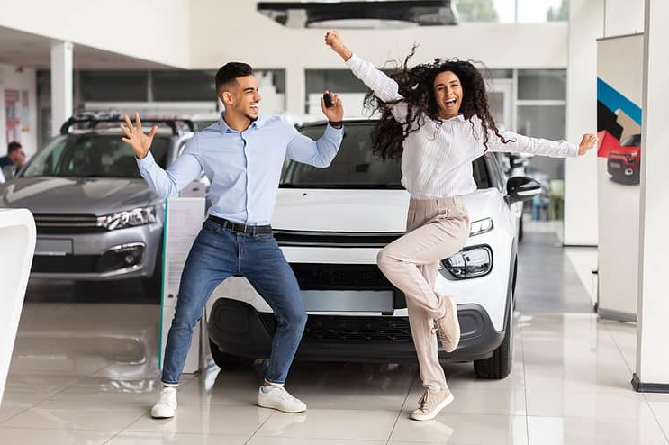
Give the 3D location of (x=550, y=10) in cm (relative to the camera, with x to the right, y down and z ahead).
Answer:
(417, -409, 1922)

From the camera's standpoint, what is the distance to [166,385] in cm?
512

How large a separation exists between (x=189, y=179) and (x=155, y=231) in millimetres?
3553

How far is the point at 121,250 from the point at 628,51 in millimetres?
4357

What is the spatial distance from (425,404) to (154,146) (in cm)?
507

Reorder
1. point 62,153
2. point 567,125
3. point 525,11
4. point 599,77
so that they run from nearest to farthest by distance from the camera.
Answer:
1. point 599,77
2. point 62,153
3. point 567,125
4. point 525,11

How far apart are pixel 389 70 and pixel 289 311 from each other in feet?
49.4

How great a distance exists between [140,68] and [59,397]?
1454 centimetres

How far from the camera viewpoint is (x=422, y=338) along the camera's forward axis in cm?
500

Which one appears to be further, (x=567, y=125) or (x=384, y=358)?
(x=567, y=125)

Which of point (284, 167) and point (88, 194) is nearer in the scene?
point (284, 167)

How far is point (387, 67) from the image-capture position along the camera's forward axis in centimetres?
1920

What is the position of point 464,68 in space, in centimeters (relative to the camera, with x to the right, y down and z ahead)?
(66, -78, 506)

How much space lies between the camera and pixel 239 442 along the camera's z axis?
4627mm

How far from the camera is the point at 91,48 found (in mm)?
14723

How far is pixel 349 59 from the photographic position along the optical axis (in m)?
4.86

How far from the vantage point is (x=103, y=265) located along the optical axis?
320 inches

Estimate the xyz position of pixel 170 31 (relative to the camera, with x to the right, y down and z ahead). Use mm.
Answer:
(-3015, -3520, 18330)

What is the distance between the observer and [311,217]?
5344 mm

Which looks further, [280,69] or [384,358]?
[280,69]

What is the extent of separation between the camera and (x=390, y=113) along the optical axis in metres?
5.11

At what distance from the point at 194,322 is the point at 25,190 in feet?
13.5

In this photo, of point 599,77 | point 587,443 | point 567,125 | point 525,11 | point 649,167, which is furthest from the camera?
point 525,11
